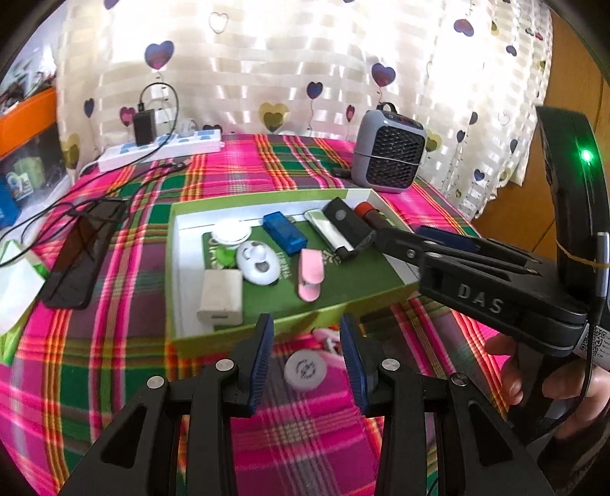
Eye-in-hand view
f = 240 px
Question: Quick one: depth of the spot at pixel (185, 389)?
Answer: I'd say 6.6 centimeters.

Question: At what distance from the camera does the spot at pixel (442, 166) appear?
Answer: About 64.8 centimeters from the camera.

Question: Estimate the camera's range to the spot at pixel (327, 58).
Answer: Somewhere near 36.7 centimeters.

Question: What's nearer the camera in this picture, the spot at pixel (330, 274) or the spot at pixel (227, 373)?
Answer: The spot at pixel (227, 373) is nearer the lens.

